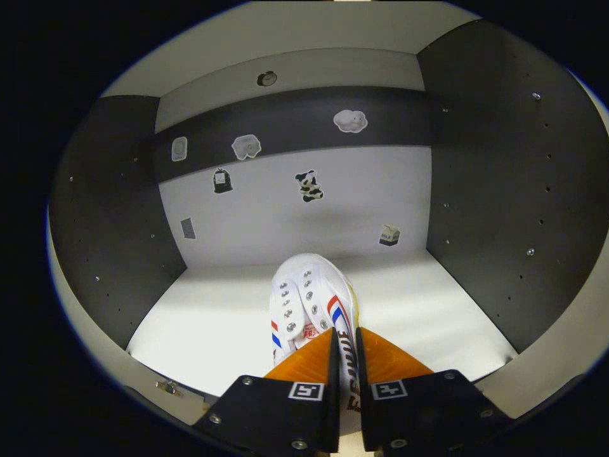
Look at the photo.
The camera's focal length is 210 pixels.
The spot at pixel 297,186 appears at a camera distance of 31.1 cm.
Seen from the camera, the spot at pixel 478,303 lies at a depth of 16.8 cm.
Along the camera's viewing axis, the spot at pixel 481,320 is 14.3 cm out.
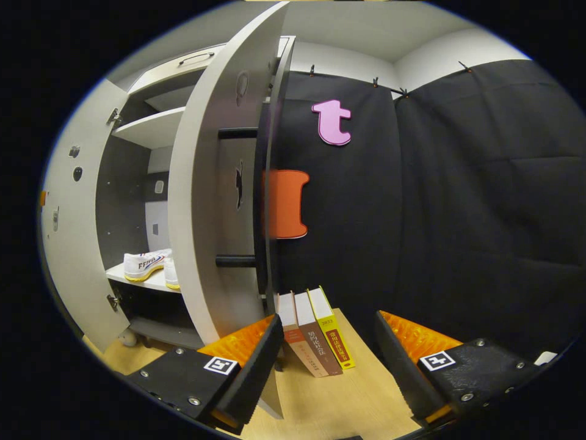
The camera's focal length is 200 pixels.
The spot at pixel 480,258 appears at a camera distance of 42.3 cm.
Seen from the camera, the spot at pixel 484,286 lies at a depth of 37.8 cm.
Along the camera's viewing axis, the spot at pixel 419,343 is 7.4 cm out.
